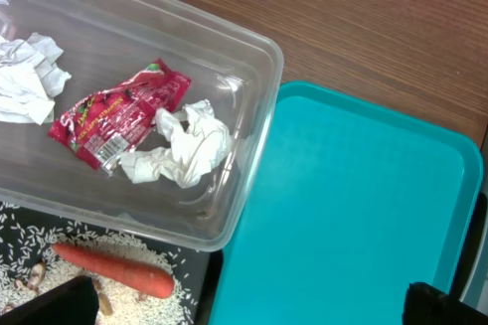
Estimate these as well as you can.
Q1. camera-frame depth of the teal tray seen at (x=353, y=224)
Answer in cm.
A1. 40.1

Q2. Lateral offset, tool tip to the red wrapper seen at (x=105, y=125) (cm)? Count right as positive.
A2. -14.6

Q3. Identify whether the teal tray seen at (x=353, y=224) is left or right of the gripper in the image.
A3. right

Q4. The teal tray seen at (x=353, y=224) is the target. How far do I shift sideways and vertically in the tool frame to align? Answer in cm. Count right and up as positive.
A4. 12.7, -15.4

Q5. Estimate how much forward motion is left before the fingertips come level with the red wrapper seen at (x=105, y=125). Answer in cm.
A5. 24.2

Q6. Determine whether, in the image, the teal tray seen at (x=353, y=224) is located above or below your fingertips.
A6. above

